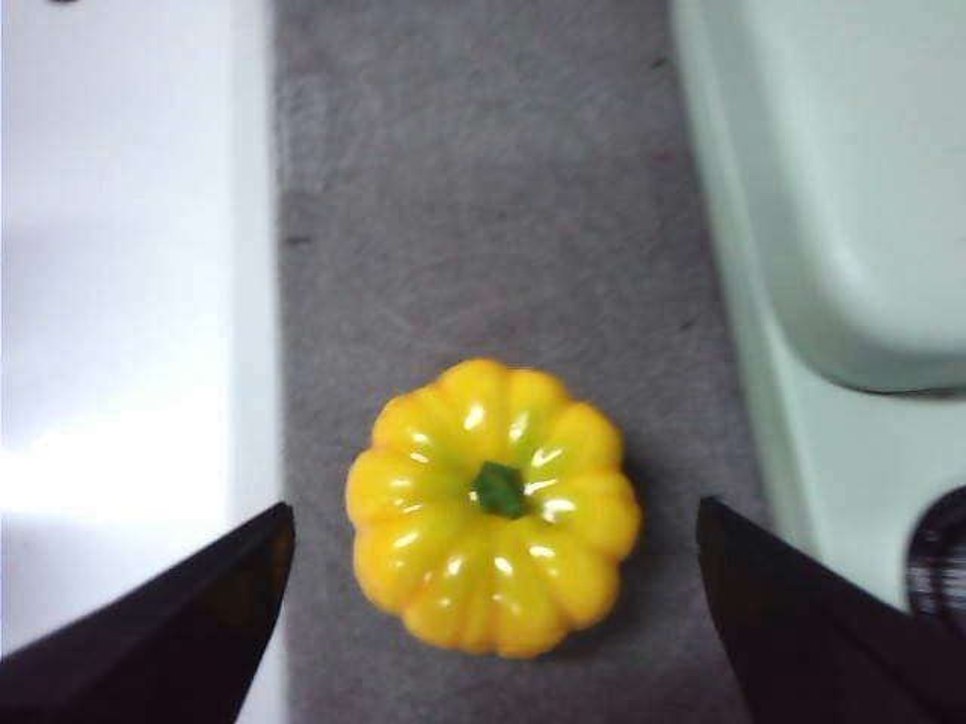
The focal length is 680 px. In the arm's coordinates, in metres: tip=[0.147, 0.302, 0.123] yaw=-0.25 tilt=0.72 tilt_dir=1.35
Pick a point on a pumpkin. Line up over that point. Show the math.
Pumpkin: pixel (494, 506)
Where the gripper would land: (500, 539)
Gap right in the picture ≈ -0.001 m
Gap up in the picture ≈ 0.007 m
Picture right, in the arm's axes = (cos(yaw), sin(yaw)) = (cos(-0.25), sin(-0.25)) = (0.969, -0.247)
Picture up, in the arm's axes = (-sin(yaw), cos(yaw)) = (0.247, 0.969)
Move = gap right × picture right + gap up × picture up = -0.001 × (0.969, -0.247) + 0.007 × (0.247, 0.969) = (0.001, 0.007) m
Target = tip + move = (0.147, 0.302) + (0.001, 0.007) = (0.148, 0.309) m
Length of the move = √(0.001² + 0.007²) = 0.007 m
Lined up to begin with (within 0.02 m)? 0.007 < 0.02, so yes
